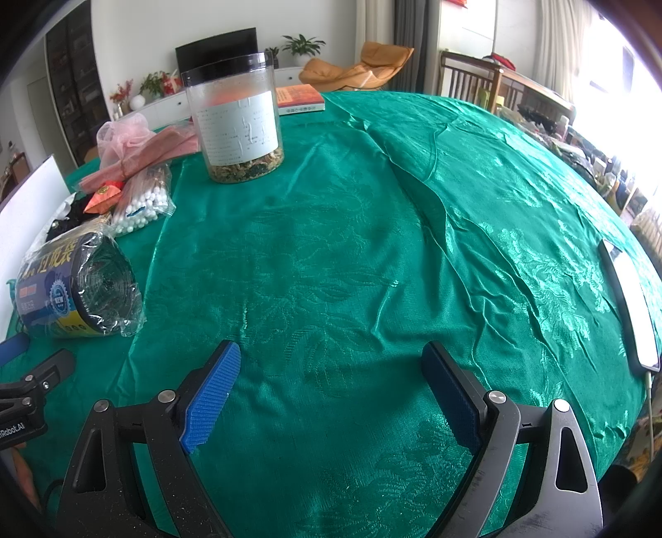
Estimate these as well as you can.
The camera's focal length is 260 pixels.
What's the distance to point (139,175) from the camera position? Roughly is fine.
roughly 0.21 meters
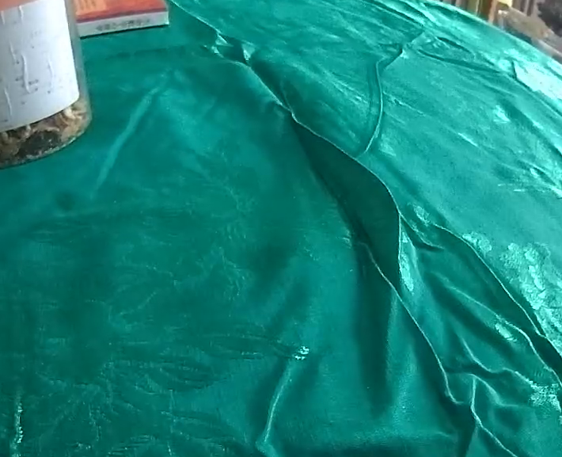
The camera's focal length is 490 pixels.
What's the distance to point (465,177) from the camera position? Roughly is fine.
roughly 0.24 meters
